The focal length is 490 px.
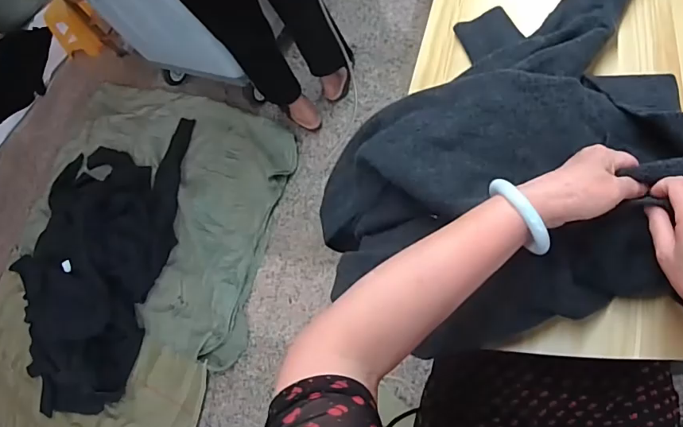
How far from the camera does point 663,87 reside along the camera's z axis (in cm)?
47.4

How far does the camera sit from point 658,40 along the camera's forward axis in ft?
1.744

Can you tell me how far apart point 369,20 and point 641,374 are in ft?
4.865

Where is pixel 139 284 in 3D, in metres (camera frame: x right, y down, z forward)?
(-0.647, 0.241, 1.456)

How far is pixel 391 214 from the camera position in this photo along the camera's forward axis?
552mm

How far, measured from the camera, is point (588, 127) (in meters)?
0.449

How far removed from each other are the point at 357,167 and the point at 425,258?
26.8cm

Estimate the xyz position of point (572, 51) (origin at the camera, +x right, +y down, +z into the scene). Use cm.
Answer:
(26.4, -18.6, 50.1)

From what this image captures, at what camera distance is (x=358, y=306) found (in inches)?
12.98

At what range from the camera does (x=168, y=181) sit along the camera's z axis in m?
1.649

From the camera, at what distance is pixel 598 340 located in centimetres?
44.6

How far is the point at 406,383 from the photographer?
1.168 metres

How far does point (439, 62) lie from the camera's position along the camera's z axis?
64.4 cm

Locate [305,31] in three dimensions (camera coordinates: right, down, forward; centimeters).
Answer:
(-11.4, -49.2, 129.9)

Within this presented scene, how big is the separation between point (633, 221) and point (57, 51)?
9.378 feet

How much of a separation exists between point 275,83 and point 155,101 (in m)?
0.758
